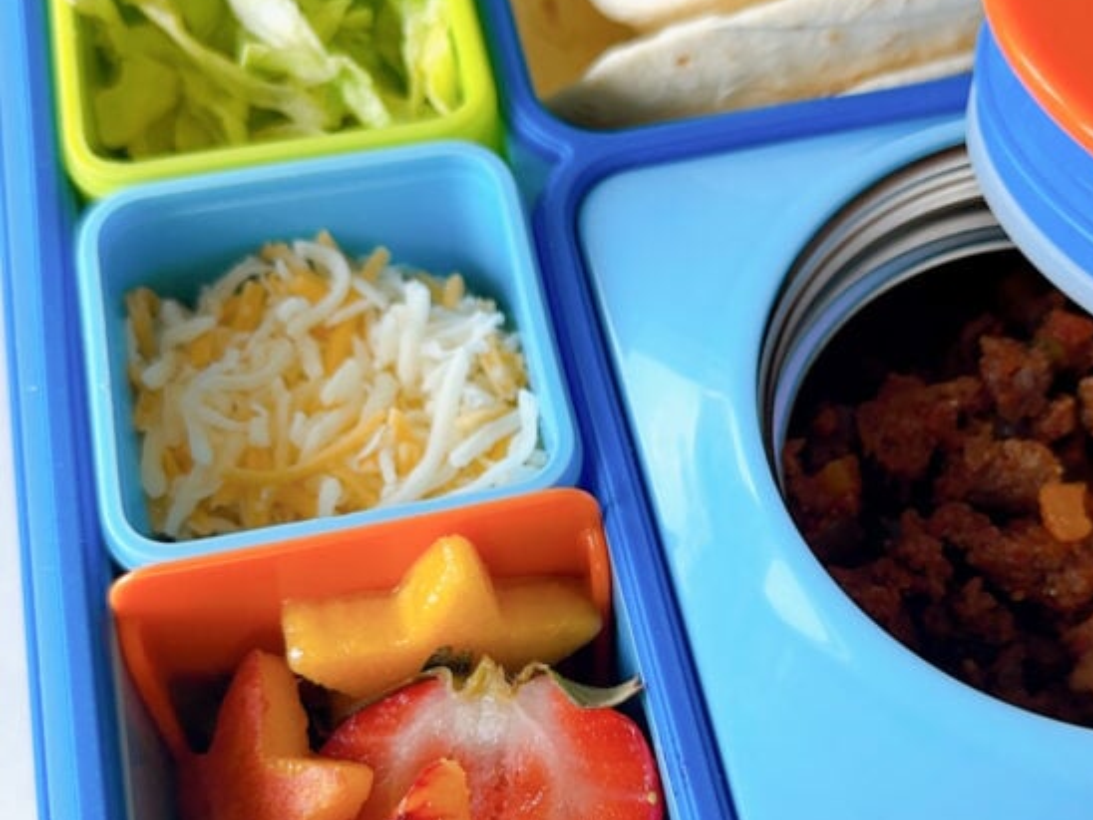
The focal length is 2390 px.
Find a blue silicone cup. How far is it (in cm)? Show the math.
Pixel: (306, 202)
Edge pixels: (84, 342), (529, 244)
Apparent size = √((529 − 84)² + (342 − 244)²) = 456 px
Real size ≈ 6.2 cm
Distance = focal length × real size / apparent size = 2390 × 6.2 / 456 = 32.5 cm
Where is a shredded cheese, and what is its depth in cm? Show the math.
Pixel: (322, 392)
Edge pixels: (134, 404), (525, 376)
Apparent size = √((525 − 134)² + (404 − 376)²) = 392 px
Real size ≈ 5.3 cm
Distance = focal length × real size / apparent size = 2390 × 5.3 / 392 = 32.3 cm
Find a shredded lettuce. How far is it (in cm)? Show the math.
Pixel: (254, 50)
Edge pixels: (94, 42), (453, 58)
Apparent size = √((453 − 94)² + (58 − 42)²) = 359 px
Real size ≈ 5.3 cm
Distance = focal length × real size / apparent size = 2390 × 5.3 / 359 = 35.3 cm
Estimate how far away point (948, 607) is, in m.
0.324
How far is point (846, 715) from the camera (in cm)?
29.0
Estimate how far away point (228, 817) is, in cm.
29.2
